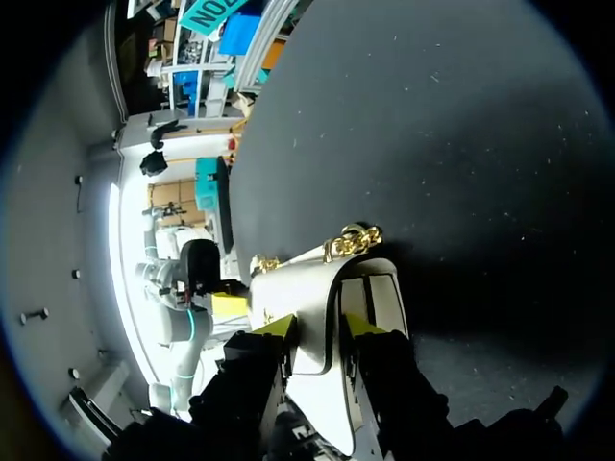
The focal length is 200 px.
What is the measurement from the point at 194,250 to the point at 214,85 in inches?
121.41

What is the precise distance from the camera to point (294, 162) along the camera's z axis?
0.215m

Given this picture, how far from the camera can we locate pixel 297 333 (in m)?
0.108

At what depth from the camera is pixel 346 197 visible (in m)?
0.148

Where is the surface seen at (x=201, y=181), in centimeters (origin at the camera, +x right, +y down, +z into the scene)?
(-81.4, -39.4, 120.8)

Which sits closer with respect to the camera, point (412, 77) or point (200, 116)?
point (412, 77)

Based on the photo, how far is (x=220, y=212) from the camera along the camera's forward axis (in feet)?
4.103

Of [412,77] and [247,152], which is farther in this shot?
[247,152]

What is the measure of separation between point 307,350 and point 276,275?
80 millimetres

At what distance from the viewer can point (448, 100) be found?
67mm

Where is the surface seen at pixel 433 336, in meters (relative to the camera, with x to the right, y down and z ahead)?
(0.066, 0.056, 0.093)

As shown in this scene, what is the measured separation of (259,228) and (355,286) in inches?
11.62

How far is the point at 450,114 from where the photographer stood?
2.73 inches

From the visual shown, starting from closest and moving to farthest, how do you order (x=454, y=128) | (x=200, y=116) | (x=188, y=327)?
(x=454, y=128)
(x=188, y=327)
(x=200, y=116)

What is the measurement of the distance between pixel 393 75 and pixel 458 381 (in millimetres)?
188

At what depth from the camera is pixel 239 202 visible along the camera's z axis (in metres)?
0.542

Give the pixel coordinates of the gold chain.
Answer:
(351, 240)

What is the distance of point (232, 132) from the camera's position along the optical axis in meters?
2.880
